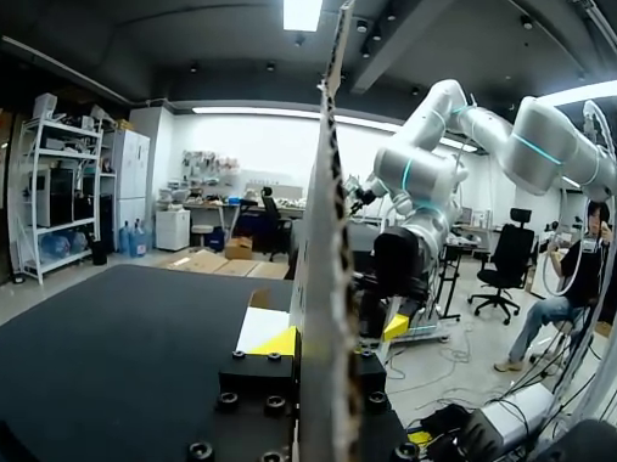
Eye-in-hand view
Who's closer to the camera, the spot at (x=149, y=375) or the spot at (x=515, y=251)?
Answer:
The spot at (x=149, y=375).
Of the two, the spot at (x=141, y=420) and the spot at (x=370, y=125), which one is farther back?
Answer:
The spot at (x=370, y=125).
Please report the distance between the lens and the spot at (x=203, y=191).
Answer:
About 4.71 m.
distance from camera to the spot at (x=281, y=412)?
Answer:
About 0.06 m.
